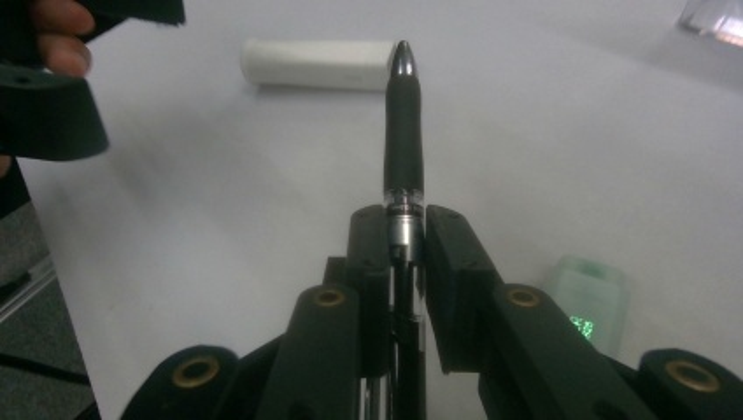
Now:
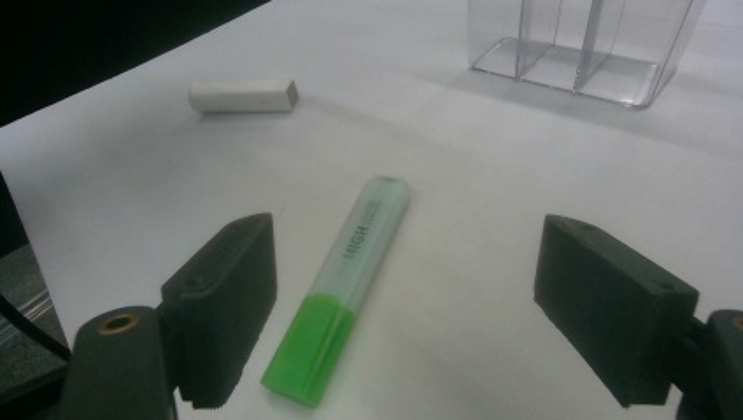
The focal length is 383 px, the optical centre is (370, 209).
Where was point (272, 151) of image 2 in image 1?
[369, 163]
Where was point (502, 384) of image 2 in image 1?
out of view
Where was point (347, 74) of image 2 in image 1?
[466, 26]
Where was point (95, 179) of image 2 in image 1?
[129, 186]
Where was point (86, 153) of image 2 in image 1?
[114, 139]
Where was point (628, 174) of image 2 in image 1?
out of view
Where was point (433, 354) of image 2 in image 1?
out of view
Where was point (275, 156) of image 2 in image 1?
[376, 174]
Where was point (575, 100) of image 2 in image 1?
out of view
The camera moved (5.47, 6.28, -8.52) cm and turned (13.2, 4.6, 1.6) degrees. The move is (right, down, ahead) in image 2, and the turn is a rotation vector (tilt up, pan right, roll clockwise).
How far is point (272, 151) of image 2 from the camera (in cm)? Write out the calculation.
Same point in image 1: (369, 163)
Lens distortion: small
Without the rotation = (369, 163) rotated by (-13.2, -4.6, -1.6) degrees = (338, 252)
Disparity in y = 252 - 151 = 101 px
Pixels from centre = 252 - 209 = 43 px
Depth = (focal length * move down - pixels from centre * move ahead) / disparity = (383 * 6.28 - 43 * (-8.52)) / 101 = (2405.24 - (-366.36)) / 101 = 2771.6 / 101 = 27.4 cm
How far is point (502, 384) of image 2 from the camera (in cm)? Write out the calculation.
Same point in image 1: out of view, so can't triangulate
Depth ~ 14.2 cm
